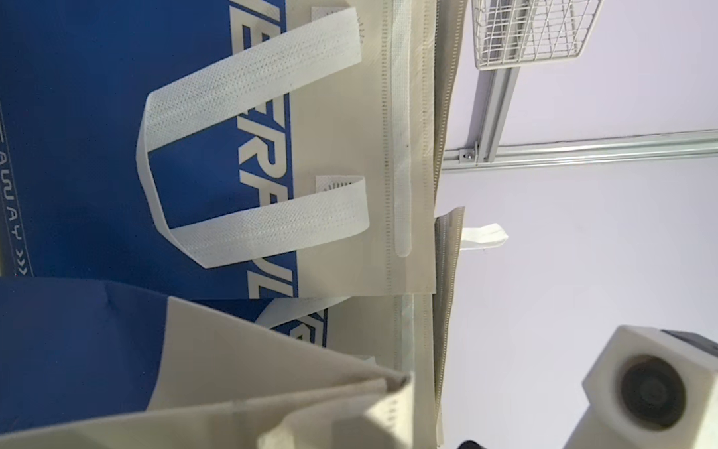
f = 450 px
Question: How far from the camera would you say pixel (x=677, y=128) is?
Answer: 31.9 inches

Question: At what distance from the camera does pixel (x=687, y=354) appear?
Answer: 5.4 inches

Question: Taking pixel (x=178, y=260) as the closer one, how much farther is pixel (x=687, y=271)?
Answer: 20.1 inches

